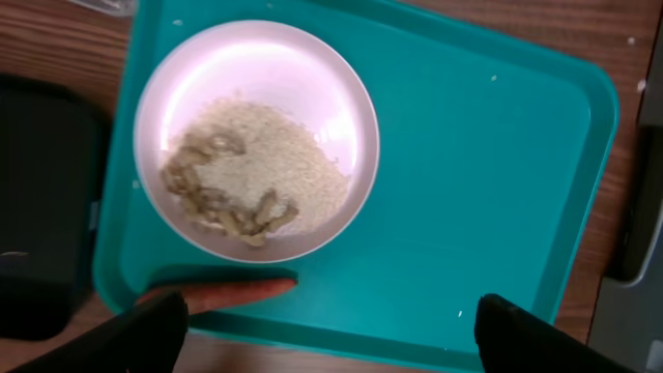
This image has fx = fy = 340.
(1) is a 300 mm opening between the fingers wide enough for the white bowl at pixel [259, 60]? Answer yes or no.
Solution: Yes.
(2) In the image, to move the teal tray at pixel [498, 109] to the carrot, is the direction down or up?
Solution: Down.
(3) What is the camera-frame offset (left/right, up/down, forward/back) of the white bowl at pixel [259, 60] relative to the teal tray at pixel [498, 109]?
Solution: Left by 206 mm / up by 30 mm / back by 35 mm.
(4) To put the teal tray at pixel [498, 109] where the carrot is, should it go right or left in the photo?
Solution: Left.
